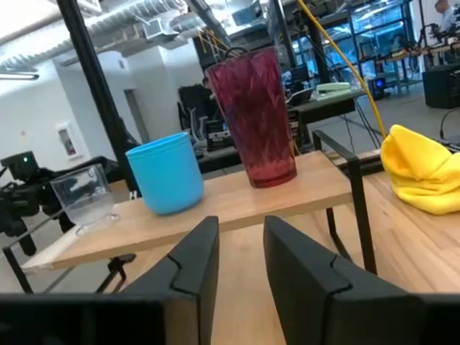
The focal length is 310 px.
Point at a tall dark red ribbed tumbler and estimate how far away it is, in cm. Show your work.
Position in the image: (244, 78)
Opposite edges: (239, 57), (281, 183)
Size in the image = √((281 - 239)² + (183 - 57)²) = 133 px
Physical size ≈ 15.8 cm
Depth = focal length × physical size / size in the image = 310 × 15.8 / 133 = 36.8 cm
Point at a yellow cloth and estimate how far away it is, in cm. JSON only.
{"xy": [445, 182], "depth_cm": 53.3}
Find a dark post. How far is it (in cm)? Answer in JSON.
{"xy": [104, 100], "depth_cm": 77.6}
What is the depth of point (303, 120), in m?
1.13
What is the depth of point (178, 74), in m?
5.14
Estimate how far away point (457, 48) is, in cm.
365.4
